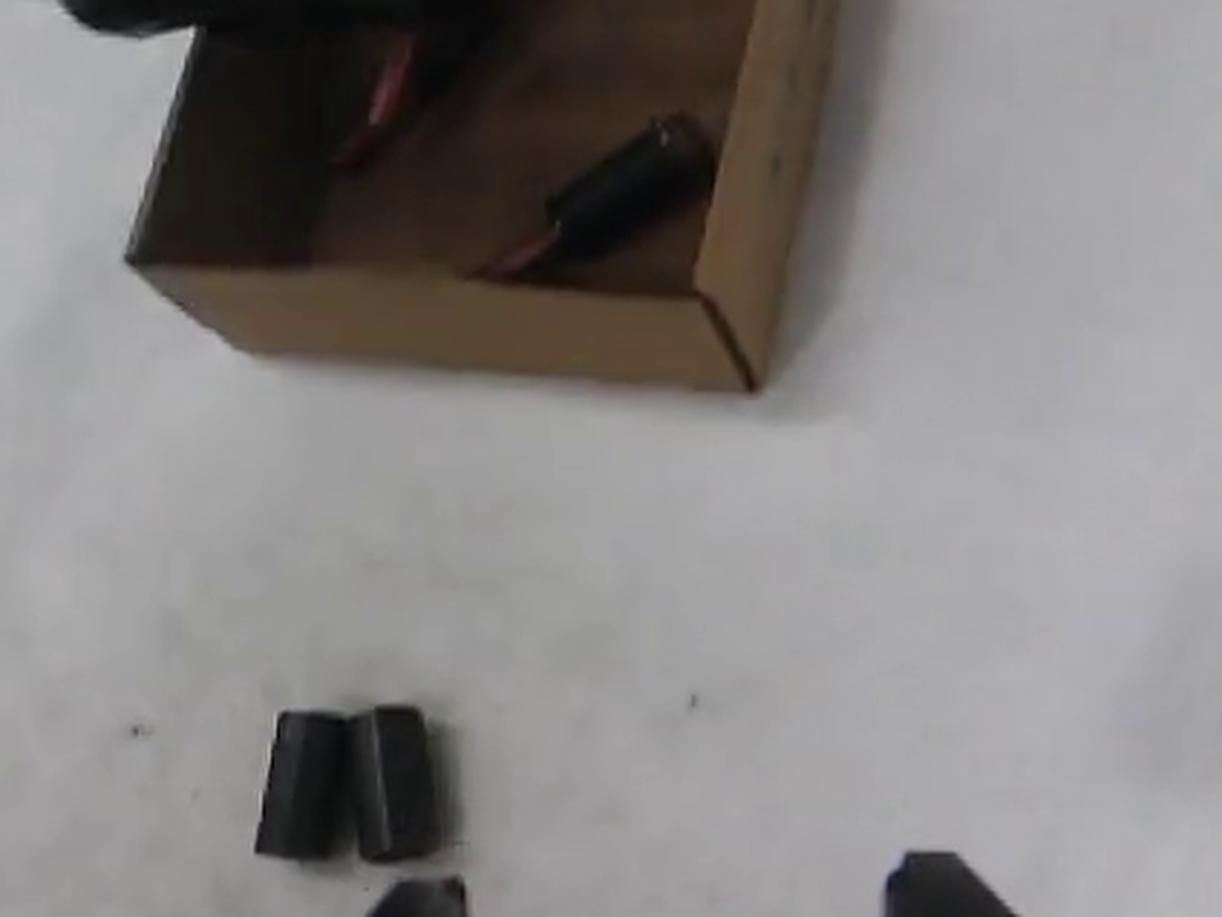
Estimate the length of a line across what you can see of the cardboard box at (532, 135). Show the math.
Actual size ≈ 15.9 cm
Edges: (174, 108), (809, 157)
Size in the image = √((809 − 174)² + (157 − 108)²) = 637 px
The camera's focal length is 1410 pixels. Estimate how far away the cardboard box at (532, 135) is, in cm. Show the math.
Distance = focal length × actual size / size in the image = 1410 × 15.9 / 637 = 35.2 cm
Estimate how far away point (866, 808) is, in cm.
30.5
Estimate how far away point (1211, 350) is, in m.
0.32
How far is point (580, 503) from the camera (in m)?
0.35
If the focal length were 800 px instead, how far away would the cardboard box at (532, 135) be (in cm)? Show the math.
Distance = focal length × actual size / size in the image = 800 × 15.9 / 637 = 20.0 cm
